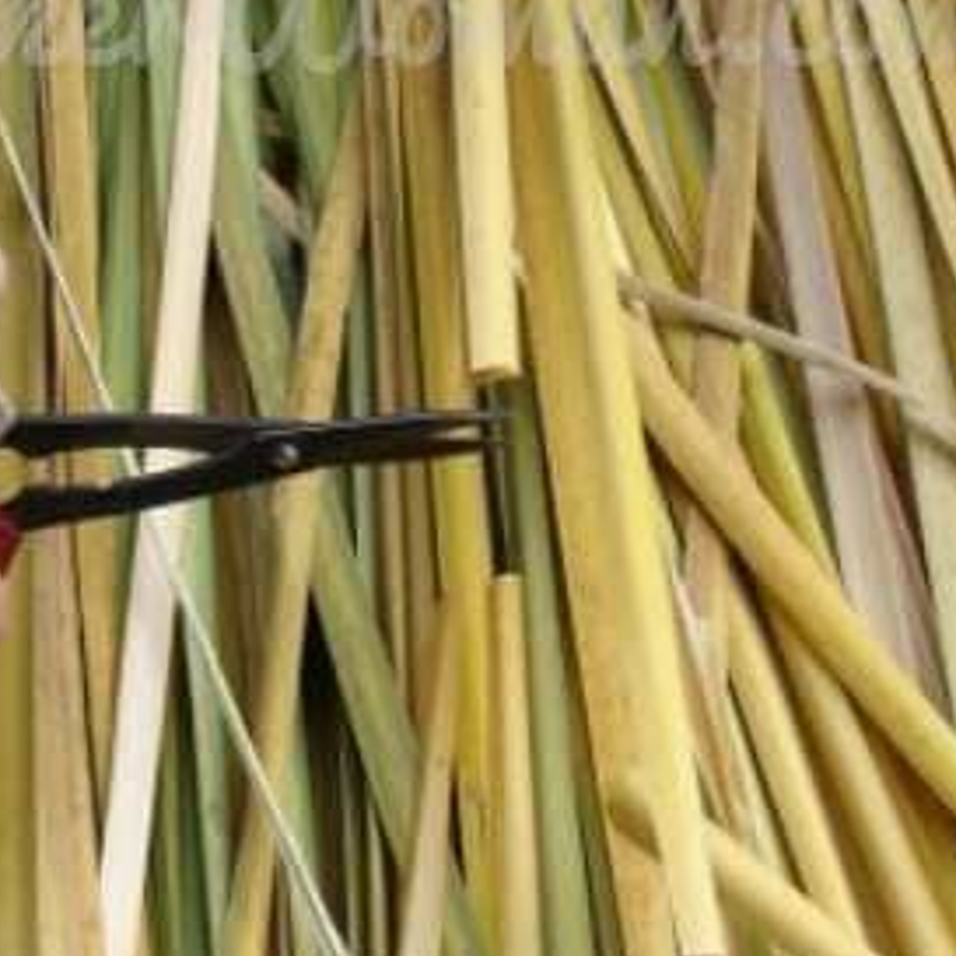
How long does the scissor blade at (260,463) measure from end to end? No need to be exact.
Probably 11 cm.
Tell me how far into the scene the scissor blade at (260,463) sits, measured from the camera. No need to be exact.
Looks like 89 cm.
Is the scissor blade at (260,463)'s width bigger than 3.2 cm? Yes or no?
No.
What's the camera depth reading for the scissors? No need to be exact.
Approximately 90 cm.
